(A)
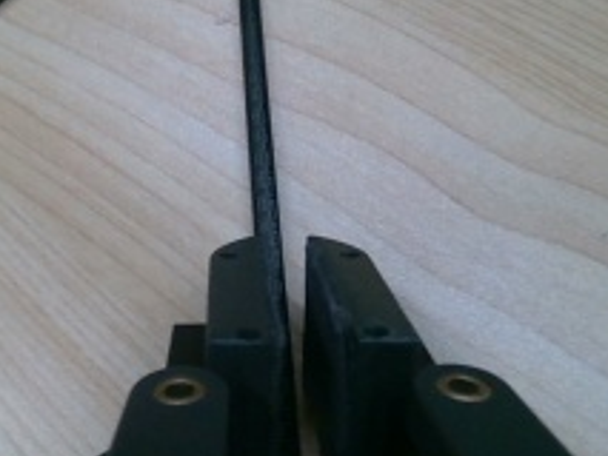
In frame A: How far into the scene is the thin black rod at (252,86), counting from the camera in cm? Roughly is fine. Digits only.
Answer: 13
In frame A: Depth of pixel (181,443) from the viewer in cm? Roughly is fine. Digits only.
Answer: 6
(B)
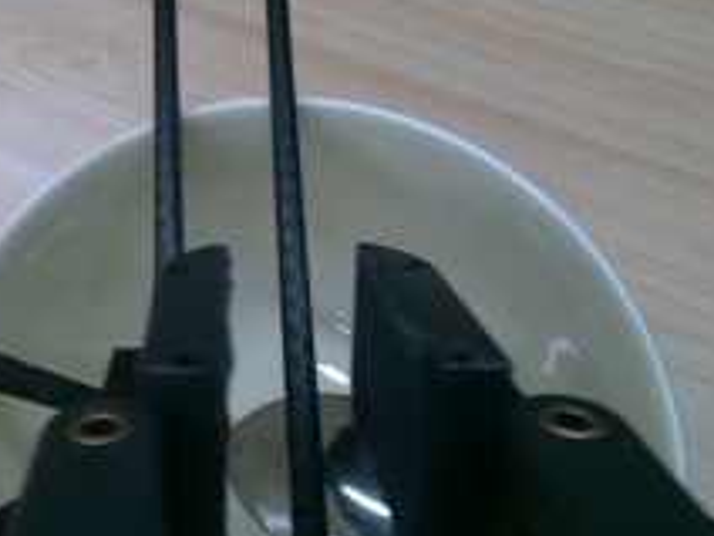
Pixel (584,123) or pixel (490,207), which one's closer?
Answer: pixel (490,207)
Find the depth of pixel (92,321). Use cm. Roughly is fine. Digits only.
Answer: 14
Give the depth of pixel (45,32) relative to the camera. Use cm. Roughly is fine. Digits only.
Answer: 23
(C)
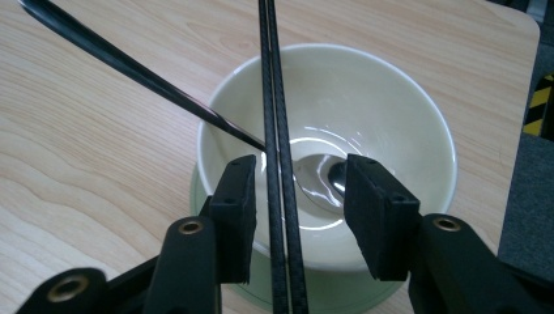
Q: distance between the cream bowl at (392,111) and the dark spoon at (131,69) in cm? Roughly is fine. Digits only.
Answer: 14
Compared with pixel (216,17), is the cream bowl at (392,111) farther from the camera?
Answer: no
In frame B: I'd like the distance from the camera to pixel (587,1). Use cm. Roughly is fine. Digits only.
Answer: 27
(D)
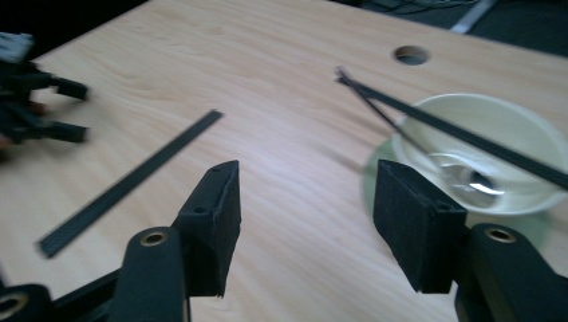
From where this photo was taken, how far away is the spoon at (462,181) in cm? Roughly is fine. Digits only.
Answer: 25
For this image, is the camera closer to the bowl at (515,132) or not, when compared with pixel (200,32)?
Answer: yes
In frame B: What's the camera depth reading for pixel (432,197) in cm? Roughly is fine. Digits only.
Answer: 15
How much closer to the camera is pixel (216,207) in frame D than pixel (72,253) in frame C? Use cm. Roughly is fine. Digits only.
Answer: 10
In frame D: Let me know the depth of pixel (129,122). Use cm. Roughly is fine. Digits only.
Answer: 39
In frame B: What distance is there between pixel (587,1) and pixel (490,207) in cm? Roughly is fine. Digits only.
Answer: 15
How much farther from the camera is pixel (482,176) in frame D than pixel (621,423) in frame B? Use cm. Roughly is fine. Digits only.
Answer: 18
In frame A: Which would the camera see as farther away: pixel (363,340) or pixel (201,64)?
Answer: pixel (201,64)
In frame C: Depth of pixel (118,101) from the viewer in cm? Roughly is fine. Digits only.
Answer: 23
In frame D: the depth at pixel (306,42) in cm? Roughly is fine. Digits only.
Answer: 47
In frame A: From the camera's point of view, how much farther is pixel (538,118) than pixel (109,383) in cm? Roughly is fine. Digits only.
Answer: 3
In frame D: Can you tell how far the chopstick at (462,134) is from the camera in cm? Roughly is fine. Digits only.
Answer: 22
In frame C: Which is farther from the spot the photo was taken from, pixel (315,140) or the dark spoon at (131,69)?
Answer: pixel (315,140)
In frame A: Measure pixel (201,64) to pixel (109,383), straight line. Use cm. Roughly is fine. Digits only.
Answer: 7
